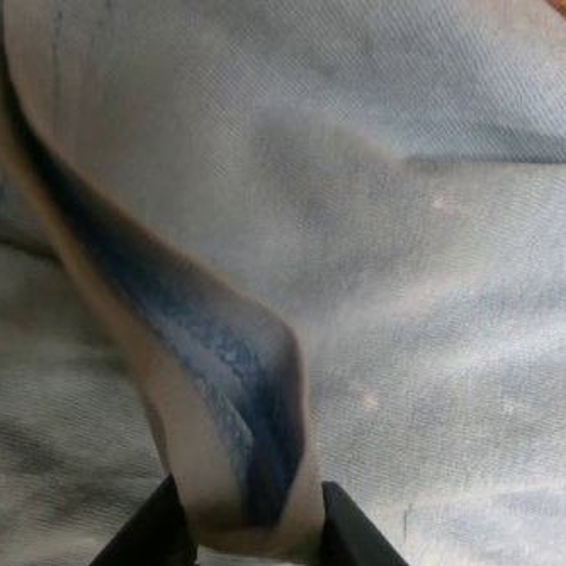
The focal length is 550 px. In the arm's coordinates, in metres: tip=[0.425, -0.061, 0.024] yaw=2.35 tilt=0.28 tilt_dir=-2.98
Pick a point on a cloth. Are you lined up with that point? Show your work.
Cloth: at (514, 249)
Where the gripper would land: (232, 435)
Offset right in the image ~ 0.061 m
Offset up in the image ~ 0.040 m
Image right, in the arm's axes = (cos(yaw), sin(yaw)) = (cos(2.35), sin(2.35)) = (-0.703, 0.711)
Image up, in the arm's axes = (-sin(yaw), cos(yaw)) = (-0.711, -0.703)
Move = offset right * image right + offset up * image up = 0.061 * (-0.703, 0.711) + 0.040 * (-0.711, -0.703) = (-0.071, 0.015) m
Target = tip + move = (0.425, -0.061) + (-0.071, 0.015) = (0.354, -0.046) m
Length of the move = sqrt((-0.071)**2 + 0.015**2) = 0.073 m
Lined up (within 0.02 m)? 0.073 >= 0.02, so no
